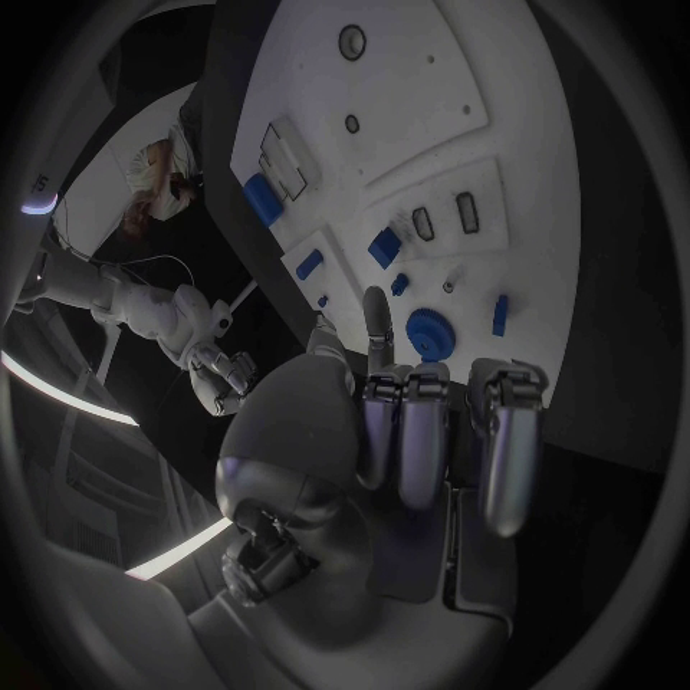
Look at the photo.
[request] Estimate the depth separation of the point at (x=347, y=259) relative to the point at (x=339, y=191). Roughly is fine.
[reply] Along the optical axis, the point at (x=347, y=259) lies beyond the point at (x=339, y=191) by 65 millimeters.
[request] Estimate the depth separation of the point at (x=204, y=167) relative to the point at (x=321, y=154). Roughly is fine.
[reply] Along the optical axis, the point at (x=204, y=167) lies beyond the point at (x=321, y=154) by 161 millimeters.
[request] Estimate the depth separation of the point at (x=398, y=268) relative to the point at (x=398, y=153). Roughly is fine.
[reply] Along the optical axis, the point at (x=398, y=268) lies beyond the point at (x=398, y=153) by 88 millimeters.
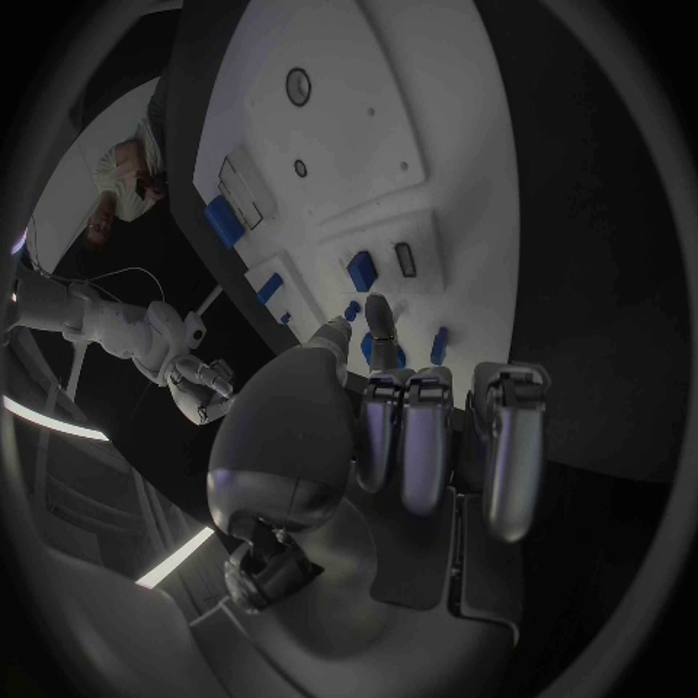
[request] Estimate the depth separation of the point at (x=278, y=160) relative to the point at (x=368, y=175). Roughly is fine.
[reply] Along the optical axis, the point at (x=278, y=160) lies beyond the point at (x=368, y=175) by 24 millimeters.
[request] Estimate the depth separation of the point at (x=464, y=306) relative to the point at (x=470, y=156). Roughly is fine.
[reply] Along the optical axis, the point at (x=464, y=306) lies beyond the point at (x=470, y=156) by 66 millimeters.
[request] Estimate the depth separation of the point at (x=348, y=290) relative to the point at (x=365, y=172). Roughly is fine.
[reply] Along the optical axis, the point at (x=348, y=290) lies beyond the point at (x=365, y=172) by 97 millimeters.
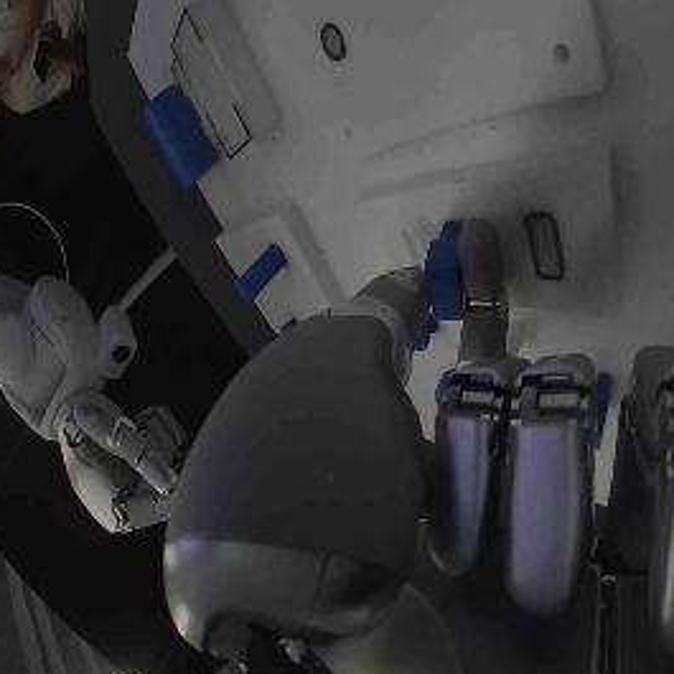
[request] Estimate the depth separation of the point at (x=375, y=207) relative to the point at (x=512, y=148). Roughly is fine.
[reply] Along the optical axis, the point at (x=375, y=207) lies beyond the point at (x=512, y=148) by 57 millimeters.
[request] Estimate the depth separation of the point at (x=441, y=222) relative to the point at (x=634, y=24). Roughly is fine.
[reply] Along the optical axis, the point at (x=441, y=222) lies beyond the point at (x=634, y=24) by 83 millimeters.
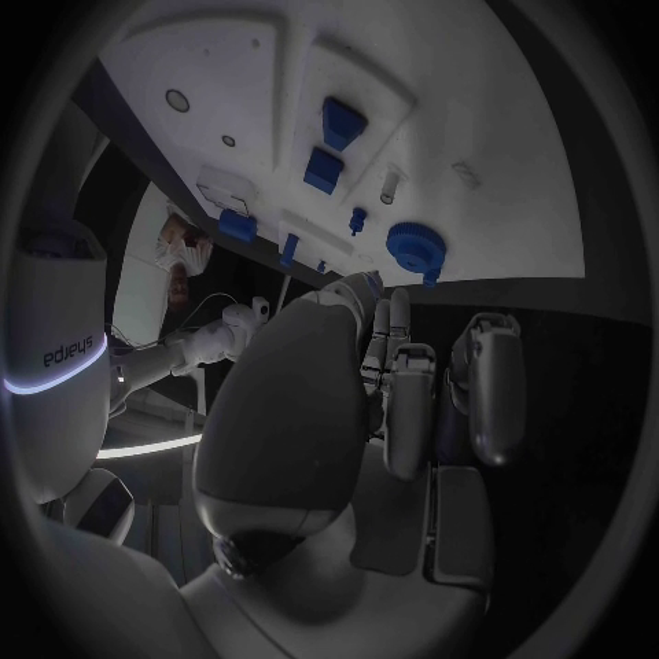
[request] Estimate the depth separation of the point at (x=468, y=260) relative to the point at (x=350, y=164). Roughly is fine.
[reply] Along the optical axis, the point at (x=468, y=260) lies beyond the point at (x=350, y=164) by 48 millimeters.
